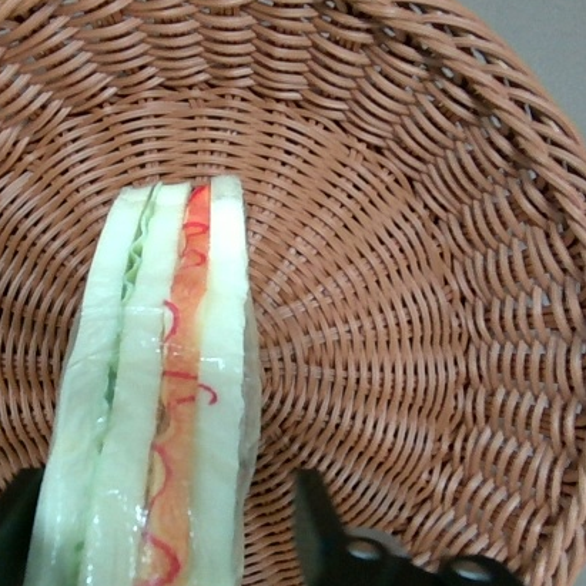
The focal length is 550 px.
how much distance between gripper fingers and the basket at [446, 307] Answer: About 13.1 cm from the basket.
